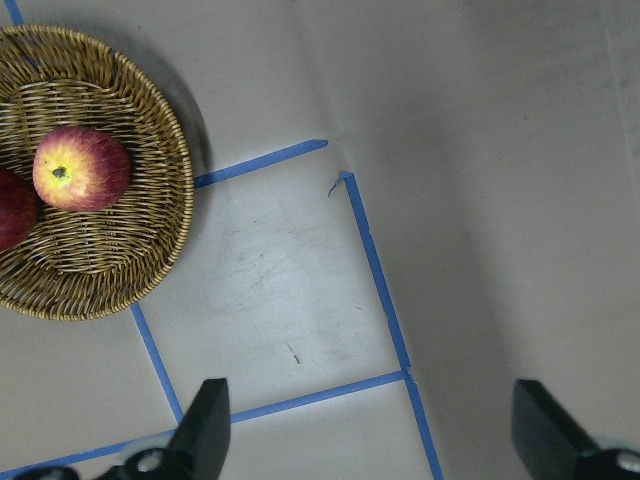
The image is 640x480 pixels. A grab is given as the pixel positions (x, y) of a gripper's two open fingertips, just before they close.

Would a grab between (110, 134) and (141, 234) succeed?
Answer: No

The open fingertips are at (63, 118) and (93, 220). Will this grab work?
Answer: Yes

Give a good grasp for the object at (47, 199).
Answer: [[77, 113], [95, 221]]

